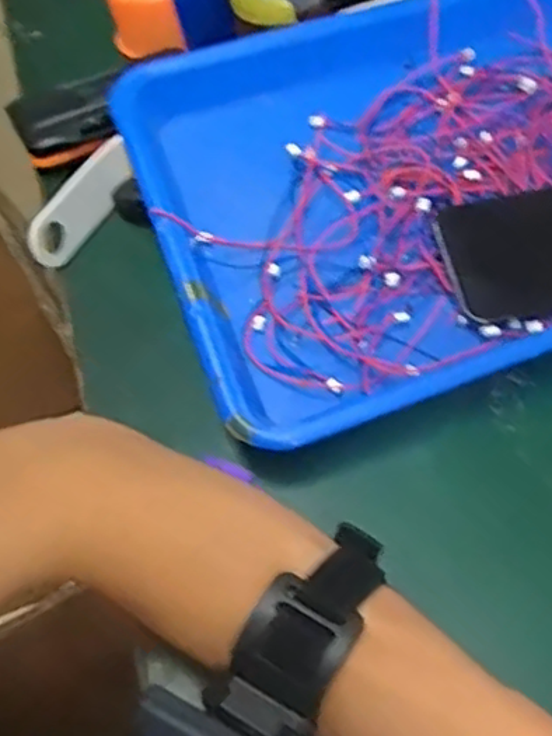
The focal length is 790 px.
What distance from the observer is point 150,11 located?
580 mm

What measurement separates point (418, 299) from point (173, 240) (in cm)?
12.9

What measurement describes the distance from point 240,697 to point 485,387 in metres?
0.192

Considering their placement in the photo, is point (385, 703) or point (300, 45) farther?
point (300, 45)

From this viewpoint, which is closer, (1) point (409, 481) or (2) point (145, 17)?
(1) point (409, 481)

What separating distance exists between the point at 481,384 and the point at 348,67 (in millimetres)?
218

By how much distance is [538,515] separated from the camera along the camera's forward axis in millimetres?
342

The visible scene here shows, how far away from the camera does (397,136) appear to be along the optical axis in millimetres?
455

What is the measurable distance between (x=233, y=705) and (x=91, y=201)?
1.022 feet

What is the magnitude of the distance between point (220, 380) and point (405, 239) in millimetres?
132

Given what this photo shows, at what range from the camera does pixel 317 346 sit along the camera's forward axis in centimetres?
40.3

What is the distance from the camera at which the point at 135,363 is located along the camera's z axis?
0.472m

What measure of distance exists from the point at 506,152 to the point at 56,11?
42.7cm

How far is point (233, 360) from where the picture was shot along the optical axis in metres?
0.385

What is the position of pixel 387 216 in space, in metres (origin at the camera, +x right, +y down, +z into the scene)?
(0.062, -0.082, 0.428)

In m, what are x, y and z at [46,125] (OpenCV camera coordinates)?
(-0.140, -0.150, 0.517)

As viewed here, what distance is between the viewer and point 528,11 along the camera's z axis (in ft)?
1.561

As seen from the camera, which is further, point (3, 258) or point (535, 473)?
point (3, 258)

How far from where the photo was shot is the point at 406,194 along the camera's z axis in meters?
0.434

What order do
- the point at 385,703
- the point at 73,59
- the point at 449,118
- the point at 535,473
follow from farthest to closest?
the point at 73,59
the point at 449,118
the point at 535,473
the point at 385,703

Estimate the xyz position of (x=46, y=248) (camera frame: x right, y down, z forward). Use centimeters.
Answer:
(-12.6, -6.6, 46.2)

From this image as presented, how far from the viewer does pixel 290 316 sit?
409 millimetres

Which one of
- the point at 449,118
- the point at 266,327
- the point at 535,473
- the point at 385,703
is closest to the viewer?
the point at 385,703
